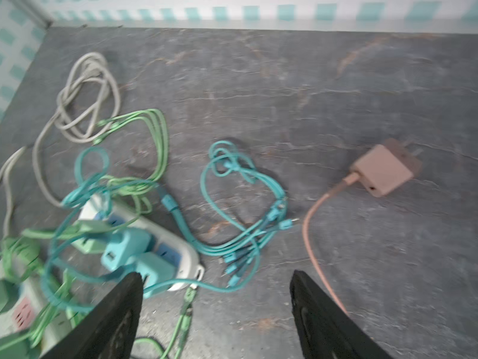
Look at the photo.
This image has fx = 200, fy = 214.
### In the camera view, which side of the plug located at column 388, row 166, right or left, faces toward the gripper?
A. right
B. left
B. left

### If a laser dot intended for the white power strip located at column 13, row 320 fell on the plug located at column 388, row 166, would the dot be off to the right or left of where it should be?
A. left
B. right
B. right

### Starting a slow downward pan at the top of the picture, which would a viewer see before the other: the white power strip located at column 13, row 320 or the plug located at column 388, row 166?
A. the plug
B. the white power strip
A. the plug

### Is the claim 'the white power strip located at column 13, row 320 is not on the right side of the photo' correct?
A. yes
B. no
A. yes

